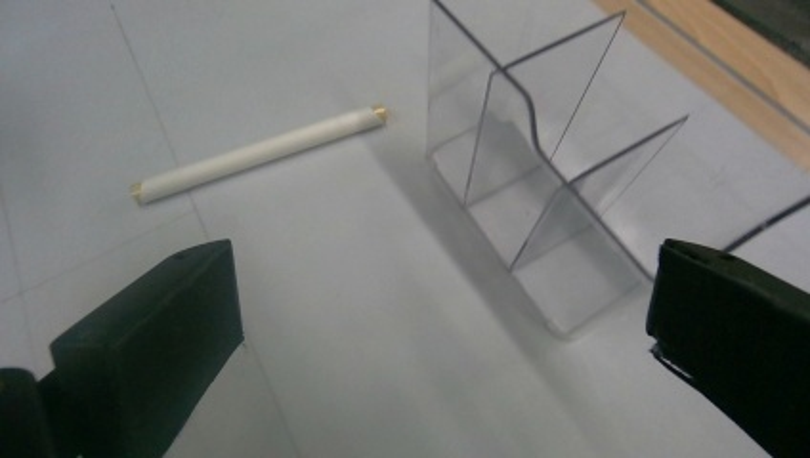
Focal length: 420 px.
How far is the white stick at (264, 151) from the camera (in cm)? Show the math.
True size ≈ 14.6 cm
Endpoints: (133, 195), (387, 111)
Apparent size = sqrt((387 - 133)^2 + (195 - 111)^2) = 268 px
Depth = focal length * true size / apparent size = 420 * 14.6 / 268 = 22.9 cm
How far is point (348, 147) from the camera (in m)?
0.243
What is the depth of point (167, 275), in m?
0.073
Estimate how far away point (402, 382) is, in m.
0.188
